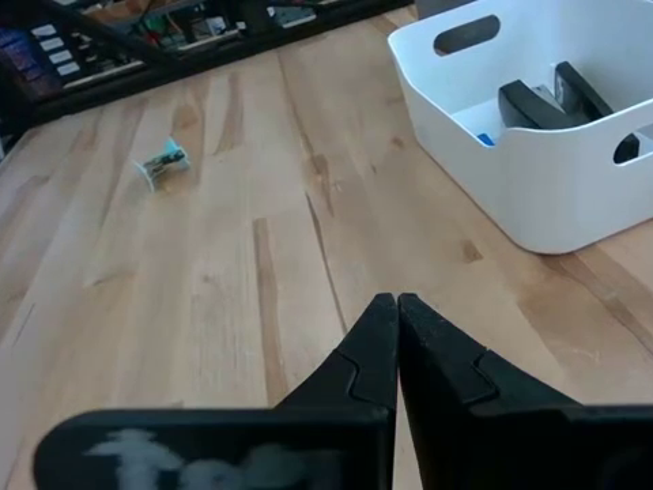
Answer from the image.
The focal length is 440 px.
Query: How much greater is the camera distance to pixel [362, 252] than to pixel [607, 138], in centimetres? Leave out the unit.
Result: 9.8
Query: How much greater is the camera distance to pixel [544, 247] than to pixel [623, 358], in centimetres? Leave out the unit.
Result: 4.5
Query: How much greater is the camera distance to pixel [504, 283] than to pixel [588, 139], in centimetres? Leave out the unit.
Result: 5.1
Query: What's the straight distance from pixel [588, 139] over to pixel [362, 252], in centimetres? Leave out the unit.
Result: 14.2
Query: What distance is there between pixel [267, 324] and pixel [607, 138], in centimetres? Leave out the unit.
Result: 19.4
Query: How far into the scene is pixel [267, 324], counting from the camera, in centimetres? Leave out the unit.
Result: 25.6
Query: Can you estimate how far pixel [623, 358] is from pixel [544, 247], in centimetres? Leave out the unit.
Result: 6.8
